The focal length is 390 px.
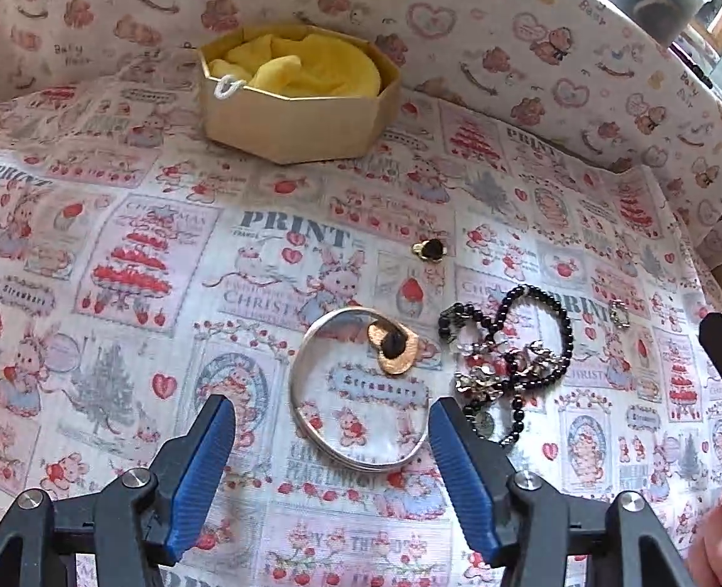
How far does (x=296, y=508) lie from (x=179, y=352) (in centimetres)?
7.5

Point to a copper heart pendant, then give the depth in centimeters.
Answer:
[393,345], 16.8 centimeters

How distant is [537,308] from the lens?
203mm

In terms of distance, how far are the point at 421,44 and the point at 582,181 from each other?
18.0cm

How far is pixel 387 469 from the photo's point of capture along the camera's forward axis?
0.141 metres

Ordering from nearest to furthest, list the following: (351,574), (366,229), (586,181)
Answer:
1. (351,574)
2. (366,229)
3. (586,181)

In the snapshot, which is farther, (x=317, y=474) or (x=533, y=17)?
(x=533, y=17)

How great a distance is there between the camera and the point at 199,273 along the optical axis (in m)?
0.157

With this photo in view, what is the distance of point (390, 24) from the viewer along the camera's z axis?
236 millimetres

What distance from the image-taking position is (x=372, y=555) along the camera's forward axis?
12.1 centimetres

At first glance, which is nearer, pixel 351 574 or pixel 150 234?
pixel 351 574

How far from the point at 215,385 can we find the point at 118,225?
0.306 feet

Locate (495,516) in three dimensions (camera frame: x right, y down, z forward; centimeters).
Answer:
(2.9, 4.6, 6.8)

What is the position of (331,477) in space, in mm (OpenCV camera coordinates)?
(-10, 69, 133)

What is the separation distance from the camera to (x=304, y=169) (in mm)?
202

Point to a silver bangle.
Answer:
(324, 430)

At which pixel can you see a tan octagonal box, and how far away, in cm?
(296, 126), 18.0 cm

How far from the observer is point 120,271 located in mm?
146

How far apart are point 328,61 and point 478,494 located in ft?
0.855

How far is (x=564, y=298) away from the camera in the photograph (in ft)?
0.699

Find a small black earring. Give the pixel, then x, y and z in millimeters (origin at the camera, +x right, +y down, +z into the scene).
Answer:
(431, 249), at (36, -22, 195)
